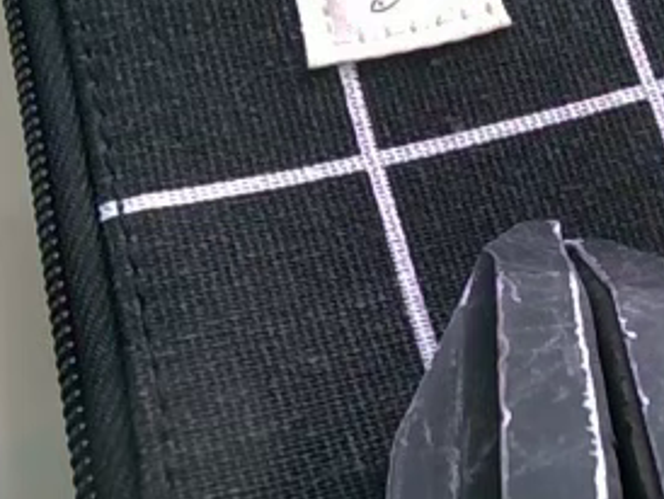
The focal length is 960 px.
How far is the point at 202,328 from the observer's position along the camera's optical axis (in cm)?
10.1

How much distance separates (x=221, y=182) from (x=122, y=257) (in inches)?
0.50

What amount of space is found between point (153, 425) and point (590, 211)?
5.1 cm

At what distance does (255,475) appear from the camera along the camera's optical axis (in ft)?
0.31

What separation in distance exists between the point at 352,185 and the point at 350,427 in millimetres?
27

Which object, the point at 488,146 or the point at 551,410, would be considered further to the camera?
the point at 488,146

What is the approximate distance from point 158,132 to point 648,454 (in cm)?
6.6

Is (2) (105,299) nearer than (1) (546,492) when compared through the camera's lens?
No

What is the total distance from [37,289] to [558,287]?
0.07m

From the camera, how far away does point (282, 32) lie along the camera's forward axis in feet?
0.37

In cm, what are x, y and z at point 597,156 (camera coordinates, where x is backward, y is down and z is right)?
(-10.9, -1.1, 3.1)

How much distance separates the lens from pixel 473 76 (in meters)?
0.11

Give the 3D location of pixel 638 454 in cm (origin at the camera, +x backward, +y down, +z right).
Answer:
(-6.2, 1.4, 2.0)

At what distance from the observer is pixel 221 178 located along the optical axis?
0.350 ft

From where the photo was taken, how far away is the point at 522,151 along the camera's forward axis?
10.9 cm

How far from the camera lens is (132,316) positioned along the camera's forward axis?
3.98 inches

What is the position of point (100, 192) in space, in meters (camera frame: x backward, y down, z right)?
(-0.106, -0.006, -0.024)

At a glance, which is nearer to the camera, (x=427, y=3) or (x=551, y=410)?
(x=551, y=410)

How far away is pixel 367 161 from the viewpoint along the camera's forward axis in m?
0.11

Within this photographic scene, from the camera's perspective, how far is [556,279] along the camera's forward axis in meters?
0.08
